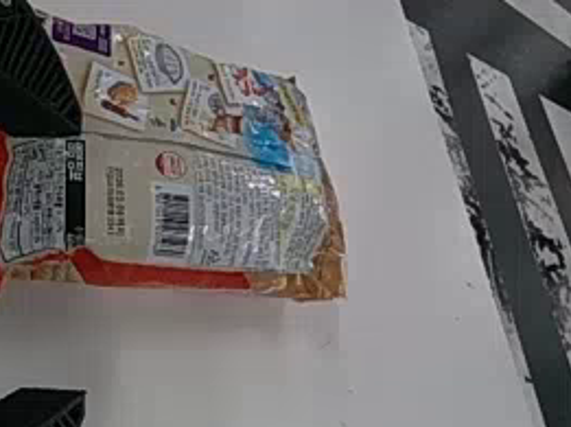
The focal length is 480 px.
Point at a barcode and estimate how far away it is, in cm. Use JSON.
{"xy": [171, 202], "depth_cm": 22.7}
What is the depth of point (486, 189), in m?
2.13
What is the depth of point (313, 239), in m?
0.28
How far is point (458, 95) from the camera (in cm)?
233.4
